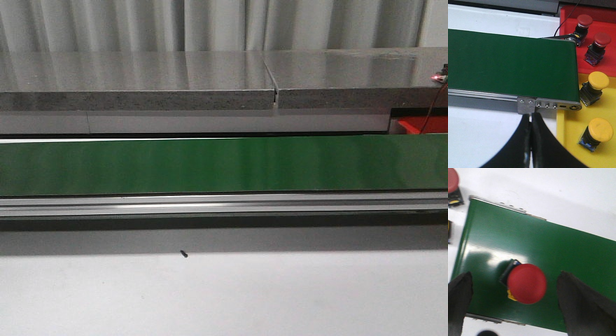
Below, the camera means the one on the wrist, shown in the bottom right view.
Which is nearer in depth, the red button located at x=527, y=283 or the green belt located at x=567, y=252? red button
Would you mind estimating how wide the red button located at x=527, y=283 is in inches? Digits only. 1.5
